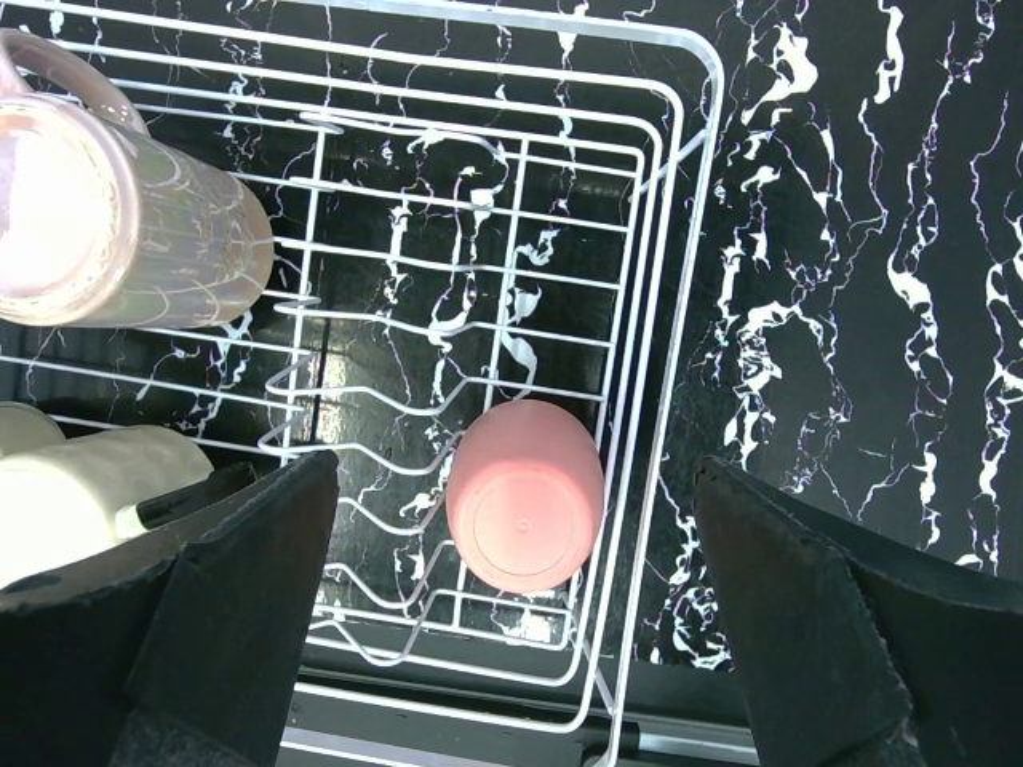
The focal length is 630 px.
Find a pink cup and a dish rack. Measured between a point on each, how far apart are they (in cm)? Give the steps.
Pink cup: at (528, 475), depth ≈ 23.1 cm
Dish rack: at (445, 174), depth ≈ 35.7 cm
Offset in the image plane ≈ 16.1 cm
Depth offset = 35.7 - 23.1 = 12.6 cm
Total distance = sqrt(offset in the image plane^2 + depth offset^2) = sqrt(16.1^2 + 12.6^2) = 20.4 cm
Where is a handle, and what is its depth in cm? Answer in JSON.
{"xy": [101, 88], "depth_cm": 25.2}
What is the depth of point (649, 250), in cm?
35.2
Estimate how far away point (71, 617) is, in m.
0.06
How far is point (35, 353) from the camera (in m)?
0.37
